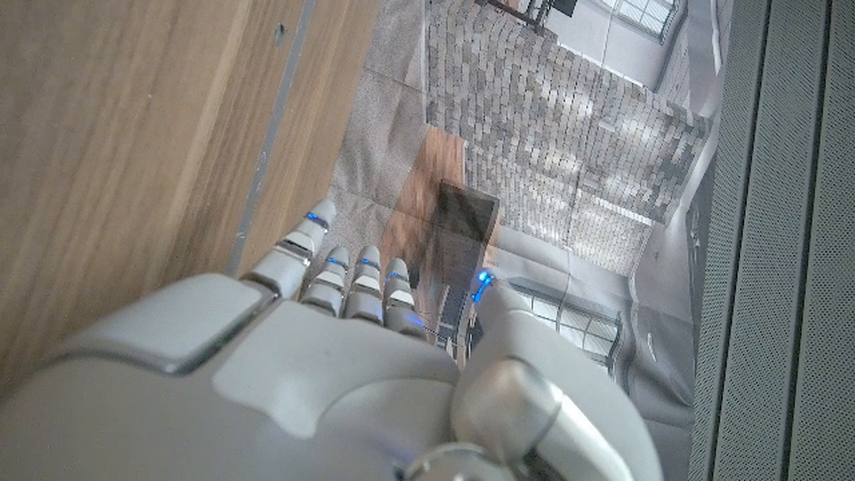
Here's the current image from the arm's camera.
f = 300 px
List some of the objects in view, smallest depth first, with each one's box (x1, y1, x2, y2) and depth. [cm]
printed brick backdrop: [428, 0, 708, 275]; 63.0 cm
gray perforated panel: [689, 0, 767, 481]; 128.5 cm

